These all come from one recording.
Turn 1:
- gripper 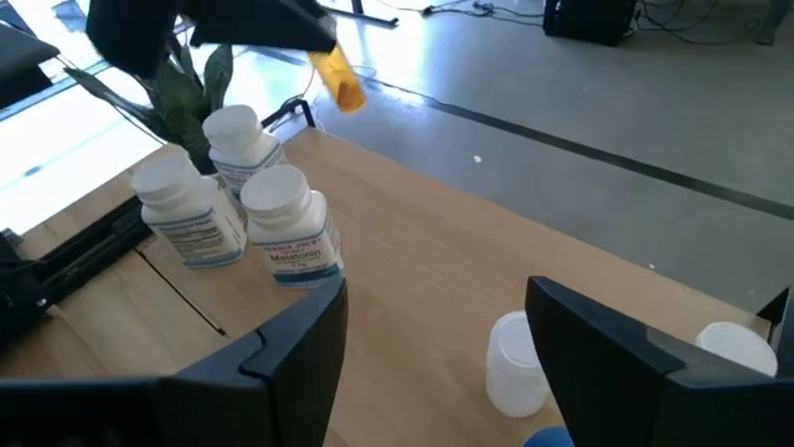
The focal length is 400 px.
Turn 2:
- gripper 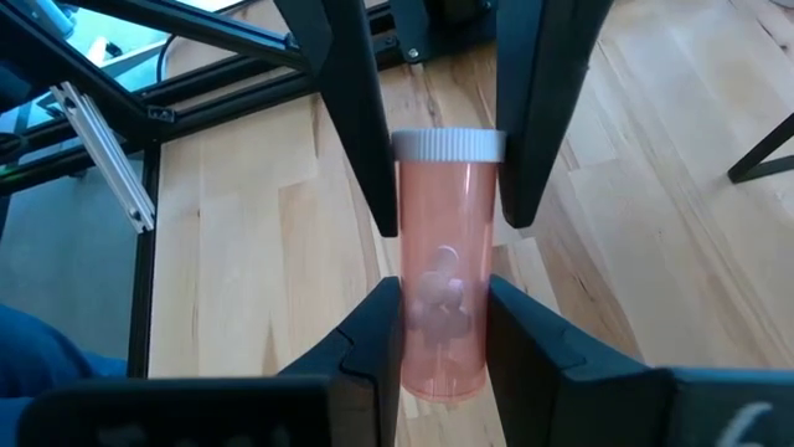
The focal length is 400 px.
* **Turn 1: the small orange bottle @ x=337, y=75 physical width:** 2.1 centimetres
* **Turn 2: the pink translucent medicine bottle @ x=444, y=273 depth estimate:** 9.0 centimetres
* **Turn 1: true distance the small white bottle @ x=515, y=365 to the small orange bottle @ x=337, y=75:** 21.3 centimetres
